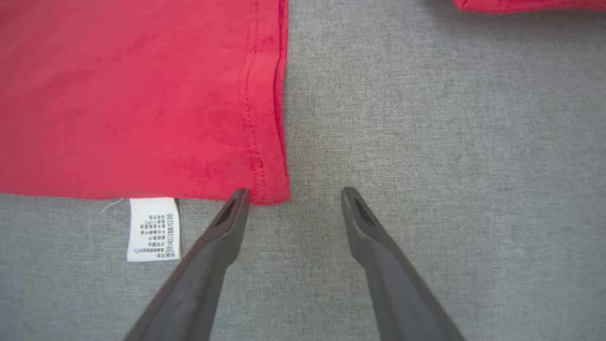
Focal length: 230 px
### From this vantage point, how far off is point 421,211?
10.7 centimeters

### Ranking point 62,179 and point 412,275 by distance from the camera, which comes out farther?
point 62,179

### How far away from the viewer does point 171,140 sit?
11.5 centimeters

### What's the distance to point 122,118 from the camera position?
11.8 centimeters

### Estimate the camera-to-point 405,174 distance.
10.9 centimeters

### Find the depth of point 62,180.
11.6 centimeters

